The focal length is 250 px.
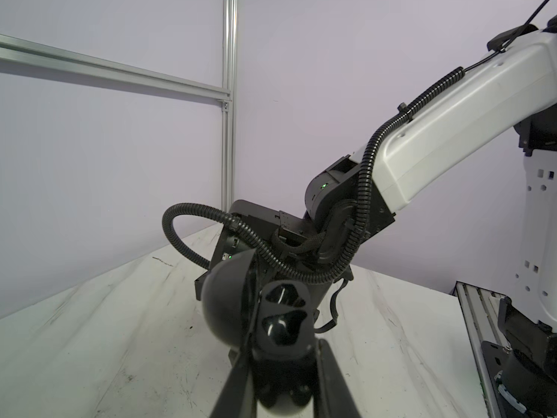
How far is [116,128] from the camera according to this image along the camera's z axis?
21.61 inches

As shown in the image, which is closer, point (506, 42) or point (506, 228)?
point (506, 42)

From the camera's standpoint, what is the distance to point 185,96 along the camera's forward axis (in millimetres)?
684

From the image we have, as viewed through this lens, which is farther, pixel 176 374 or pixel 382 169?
pixel 176 374

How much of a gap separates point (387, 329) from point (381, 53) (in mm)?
578

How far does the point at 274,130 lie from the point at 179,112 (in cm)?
26.8

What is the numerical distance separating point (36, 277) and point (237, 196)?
546 millimetres

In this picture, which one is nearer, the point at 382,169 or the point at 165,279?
the point at 382,169

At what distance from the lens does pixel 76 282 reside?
540mm

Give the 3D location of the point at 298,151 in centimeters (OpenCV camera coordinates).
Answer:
(6.3, -16.1, 75.9)

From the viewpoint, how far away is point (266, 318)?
3.32 inches

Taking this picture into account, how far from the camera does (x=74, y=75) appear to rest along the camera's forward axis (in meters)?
0.47

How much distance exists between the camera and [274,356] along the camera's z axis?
0.243 ft

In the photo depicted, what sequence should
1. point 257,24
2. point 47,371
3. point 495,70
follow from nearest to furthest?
point 495,70, point 47,371, point 257,24

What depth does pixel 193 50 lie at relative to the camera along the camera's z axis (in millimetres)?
675

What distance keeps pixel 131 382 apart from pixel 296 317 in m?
0.37

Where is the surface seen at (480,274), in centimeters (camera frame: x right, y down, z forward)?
(50.8, 15.5, 61.4)

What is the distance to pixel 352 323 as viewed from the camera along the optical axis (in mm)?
476

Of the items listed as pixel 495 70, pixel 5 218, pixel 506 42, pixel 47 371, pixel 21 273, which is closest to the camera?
pixel 495 70

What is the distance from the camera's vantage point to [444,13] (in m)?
0.53

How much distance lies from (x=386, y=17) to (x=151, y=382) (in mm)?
796

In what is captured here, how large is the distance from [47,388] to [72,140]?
378 mm

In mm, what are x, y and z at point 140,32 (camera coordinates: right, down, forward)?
(-290, -348, 549)
